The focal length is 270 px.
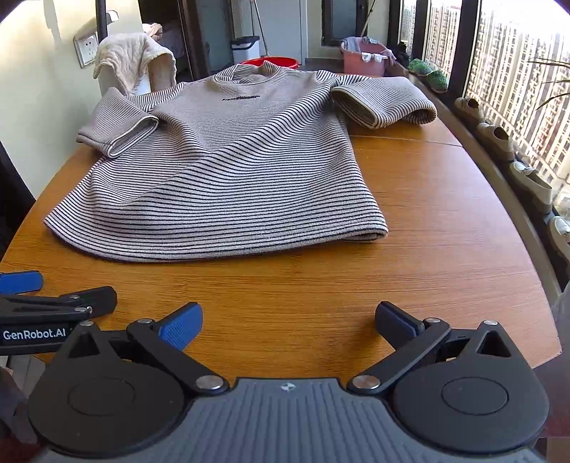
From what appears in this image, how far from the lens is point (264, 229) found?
18.5 centimetres

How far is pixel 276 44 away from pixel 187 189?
101.09 inches

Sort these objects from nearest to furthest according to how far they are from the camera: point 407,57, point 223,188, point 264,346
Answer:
point 264,346
point 223,188
point 407,57

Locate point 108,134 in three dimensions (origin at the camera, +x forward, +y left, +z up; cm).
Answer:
(27.1, 23.7, 14.1)

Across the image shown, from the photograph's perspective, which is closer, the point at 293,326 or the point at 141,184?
the point at 293,326

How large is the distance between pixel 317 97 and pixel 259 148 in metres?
0.104

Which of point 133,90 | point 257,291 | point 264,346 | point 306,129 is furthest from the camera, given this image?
point 133,90

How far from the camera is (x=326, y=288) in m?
0.164

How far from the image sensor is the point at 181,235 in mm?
187

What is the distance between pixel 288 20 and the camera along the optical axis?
5.989 feet

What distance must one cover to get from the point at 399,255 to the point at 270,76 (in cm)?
37.4

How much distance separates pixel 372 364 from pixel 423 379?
0.089m

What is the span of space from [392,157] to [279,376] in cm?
23.0

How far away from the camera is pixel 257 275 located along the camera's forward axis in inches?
6.78

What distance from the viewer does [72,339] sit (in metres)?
0.061

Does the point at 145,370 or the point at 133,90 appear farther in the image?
the point at 133,90

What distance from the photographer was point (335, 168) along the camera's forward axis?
0.218 meters

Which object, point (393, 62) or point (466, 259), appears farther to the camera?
point (393, 62)

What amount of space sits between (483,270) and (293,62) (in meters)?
1.426

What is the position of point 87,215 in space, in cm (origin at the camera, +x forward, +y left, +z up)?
(20.9, 20.0, 2.6)

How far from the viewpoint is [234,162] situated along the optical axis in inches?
8.93

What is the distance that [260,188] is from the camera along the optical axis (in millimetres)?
217

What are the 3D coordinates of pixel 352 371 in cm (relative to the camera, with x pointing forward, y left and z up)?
(13.1, -3.6, -7.2)
